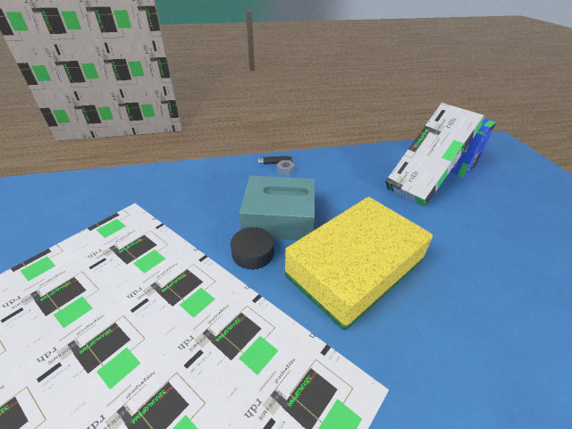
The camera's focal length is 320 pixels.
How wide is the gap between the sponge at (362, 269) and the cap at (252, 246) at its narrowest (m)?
0.019 m.
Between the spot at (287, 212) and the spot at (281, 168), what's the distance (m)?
0.107 m.
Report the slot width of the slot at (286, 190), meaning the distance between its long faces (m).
0.013 m.
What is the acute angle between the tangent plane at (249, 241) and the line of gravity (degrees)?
90 deg.
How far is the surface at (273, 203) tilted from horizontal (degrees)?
0 deg.
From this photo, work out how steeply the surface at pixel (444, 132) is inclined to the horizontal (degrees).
34 deg.
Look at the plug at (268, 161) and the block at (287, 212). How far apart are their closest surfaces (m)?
0.070 m.
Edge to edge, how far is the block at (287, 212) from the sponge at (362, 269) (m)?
0.013 m.
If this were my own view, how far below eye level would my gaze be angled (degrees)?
41 deg.
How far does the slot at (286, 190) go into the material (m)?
0.005 m.
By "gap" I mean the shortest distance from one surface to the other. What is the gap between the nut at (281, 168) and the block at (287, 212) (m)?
0.047 m.
